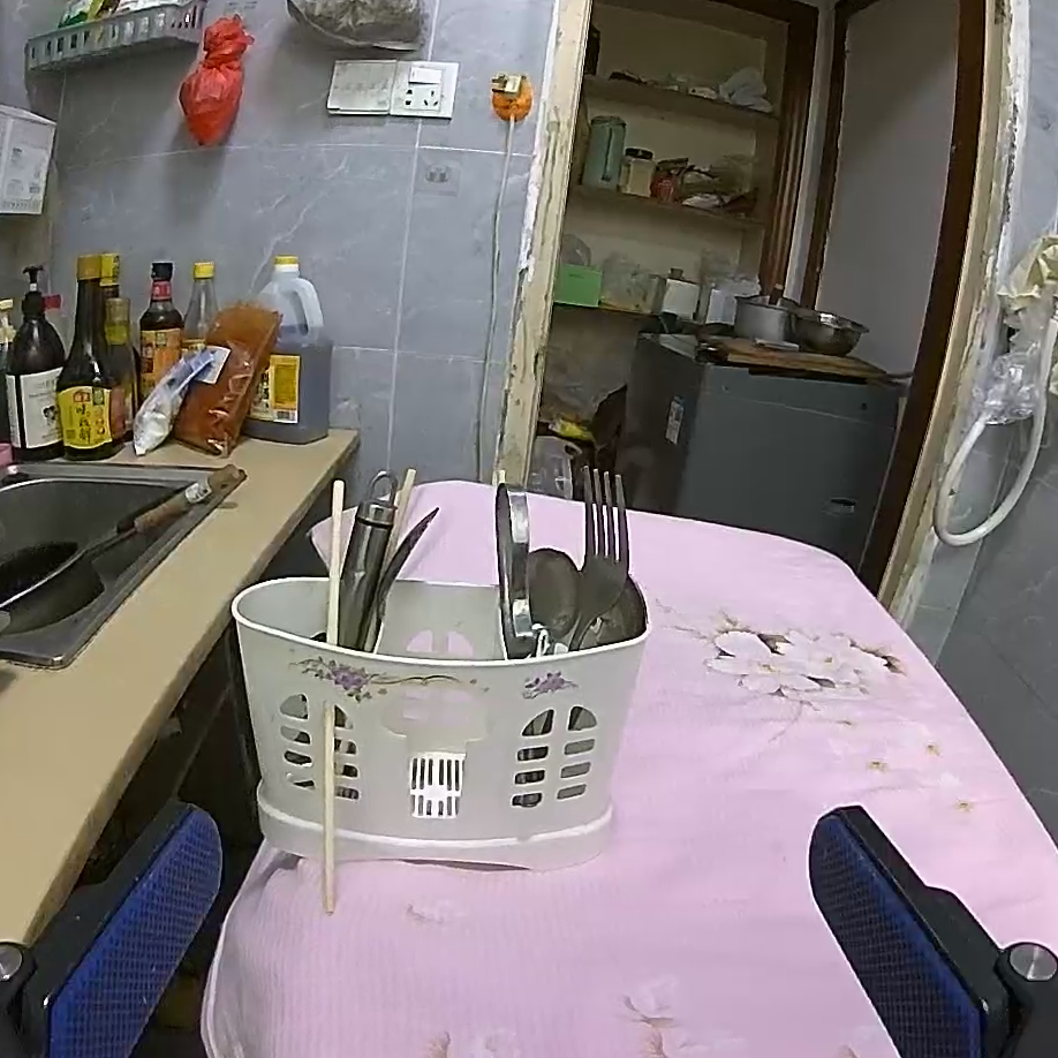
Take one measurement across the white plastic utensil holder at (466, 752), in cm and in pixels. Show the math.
Physical size: about 17.1 cm
Opposite edges: (251, 715), (622, 731)
Apparent size = sqrt((622 - 251)^2 + (731 - 715)^2) = 371 px
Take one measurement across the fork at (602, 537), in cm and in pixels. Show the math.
Physical size: about 6.6 cm
Opposite edges: (596, 620), (608, 474)
Apparent size = sqrt((608 - 596)^2 + (620 - 474)^2) = 146 px
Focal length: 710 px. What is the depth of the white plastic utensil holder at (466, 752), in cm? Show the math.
Depth = focal length * physical size / apparent size = 710 * 17.1 / 371 = 32.7 cm
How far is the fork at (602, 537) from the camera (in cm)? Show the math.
Depth = focal length * physical size / apparent size = 710 * 6.6 / 146 = 32.1 cm
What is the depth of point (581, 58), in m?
0.760
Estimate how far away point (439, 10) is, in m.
0.702
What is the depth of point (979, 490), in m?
1.007
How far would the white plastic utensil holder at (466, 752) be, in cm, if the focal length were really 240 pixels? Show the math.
Depth = focal length * physical size / apparent size = 240 * 17.1 / 371 = 11.1 cm
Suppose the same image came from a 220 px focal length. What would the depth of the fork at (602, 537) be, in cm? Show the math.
Depth = focal length * physical size / apparent size = 220 * 6.6 / 146 = 9.9 cm
